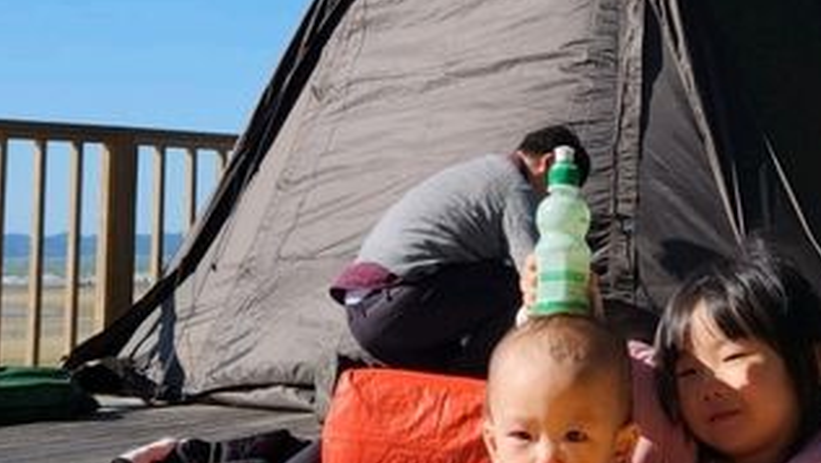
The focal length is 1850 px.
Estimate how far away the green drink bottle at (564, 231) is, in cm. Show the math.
Edge pixels: (560, 147), (559, 316)
Physical size ≈ 22.5 cm
Size in pixels = √((560 - 559)² + (316 - 147)²) = 169 px
Depth = focal length × physical size / size in pixels = 1850 × 22.5 / 169 = 246.3 cm
